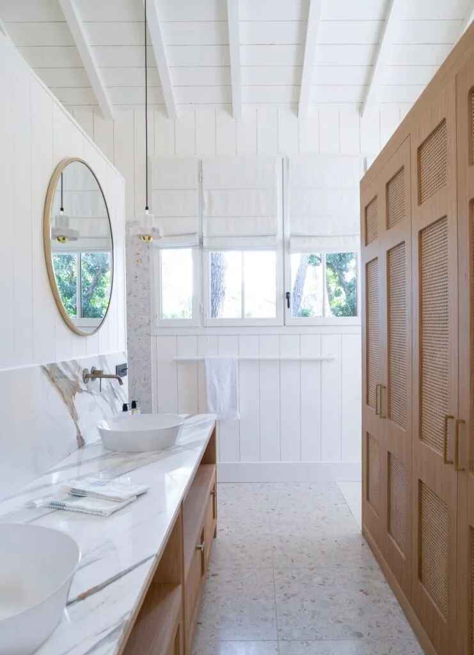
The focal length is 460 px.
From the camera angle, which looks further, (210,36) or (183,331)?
(183,331)

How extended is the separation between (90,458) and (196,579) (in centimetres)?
60

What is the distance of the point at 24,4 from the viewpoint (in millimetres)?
2614

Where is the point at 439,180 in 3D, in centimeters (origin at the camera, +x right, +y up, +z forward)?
(65, 47, 148)

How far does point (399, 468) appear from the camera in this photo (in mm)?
1901

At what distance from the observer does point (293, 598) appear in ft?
6.40

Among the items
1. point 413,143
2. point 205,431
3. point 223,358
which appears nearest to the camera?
point 413,143

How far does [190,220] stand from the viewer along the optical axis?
11.3ft

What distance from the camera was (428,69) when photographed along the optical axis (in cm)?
302

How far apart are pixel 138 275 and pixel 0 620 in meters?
2.99

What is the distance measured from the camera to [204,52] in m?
2.90

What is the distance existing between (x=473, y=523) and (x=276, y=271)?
8.05 ft

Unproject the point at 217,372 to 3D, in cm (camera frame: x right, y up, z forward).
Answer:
(-14, -33, 337)

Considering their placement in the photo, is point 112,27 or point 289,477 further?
point 289,477

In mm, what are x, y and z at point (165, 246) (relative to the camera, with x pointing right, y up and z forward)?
(-538, 610, 3461)

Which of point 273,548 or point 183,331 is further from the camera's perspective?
point 183,331

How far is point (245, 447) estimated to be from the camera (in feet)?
11.4

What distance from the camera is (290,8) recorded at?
2622 millimetres

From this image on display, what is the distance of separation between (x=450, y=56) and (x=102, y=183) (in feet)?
5.21

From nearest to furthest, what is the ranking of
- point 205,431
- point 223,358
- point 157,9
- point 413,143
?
point 413,143
point 205,431
point 157,9
point 223,358

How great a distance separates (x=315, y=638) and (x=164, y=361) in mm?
2146

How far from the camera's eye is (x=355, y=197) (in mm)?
3391

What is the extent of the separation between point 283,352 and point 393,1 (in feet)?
7.33
